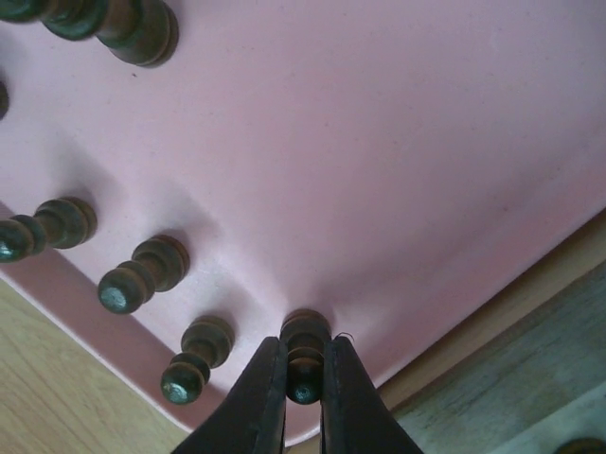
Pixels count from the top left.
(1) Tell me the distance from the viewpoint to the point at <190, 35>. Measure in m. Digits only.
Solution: 0.097
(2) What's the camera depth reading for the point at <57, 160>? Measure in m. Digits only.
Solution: 0.109
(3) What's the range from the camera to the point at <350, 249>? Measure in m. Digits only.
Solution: 0.106
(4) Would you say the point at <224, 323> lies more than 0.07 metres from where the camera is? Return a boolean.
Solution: True
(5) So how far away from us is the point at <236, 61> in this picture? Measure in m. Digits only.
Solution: 0.097
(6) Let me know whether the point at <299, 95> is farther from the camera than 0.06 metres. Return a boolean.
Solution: True
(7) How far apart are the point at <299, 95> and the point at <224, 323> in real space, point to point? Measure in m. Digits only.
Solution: 0.071
